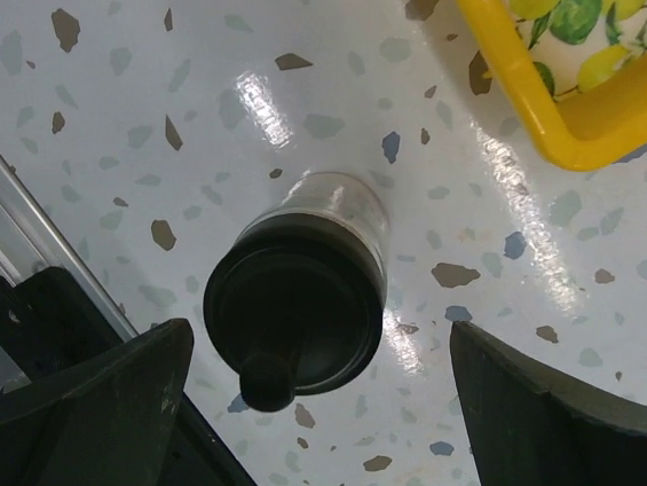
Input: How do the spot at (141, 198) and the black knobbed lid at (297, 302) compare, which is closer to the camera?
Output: The black knobbed lid at (297, 302).
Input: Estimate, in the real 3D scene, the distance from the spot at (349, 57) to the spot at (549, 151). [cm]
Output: 10.9 centimetres.
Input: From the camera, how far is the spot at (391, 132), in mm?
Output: 233 millimetres.
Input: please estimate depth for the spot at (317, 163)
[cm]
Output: 24.3 centimetres.
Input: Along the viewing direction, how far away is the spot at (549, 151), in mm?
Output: 168 millimetres.
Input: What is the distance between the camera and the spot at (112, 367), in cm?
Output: 10.0 centimetres.
